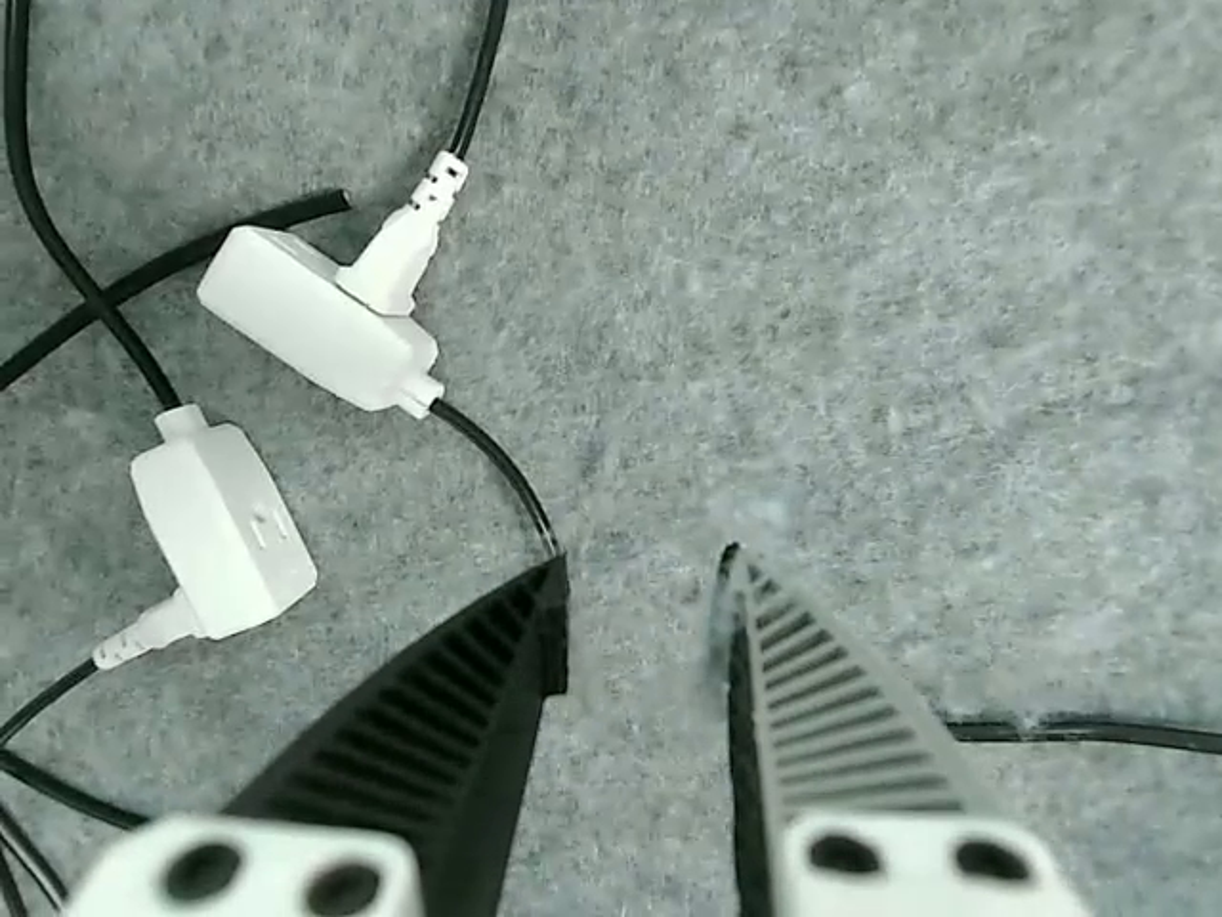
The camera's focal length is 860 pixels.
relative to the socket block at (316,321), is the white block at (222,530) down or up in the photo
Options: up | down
down
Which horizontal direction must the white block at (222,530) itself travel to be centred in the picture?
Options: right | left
right
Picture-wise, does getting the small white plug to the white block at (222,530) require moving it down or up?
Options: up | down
down
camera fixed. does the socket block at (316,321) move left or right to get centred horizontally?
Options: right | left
right
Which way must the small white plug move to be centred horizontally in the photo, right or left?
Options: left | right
right
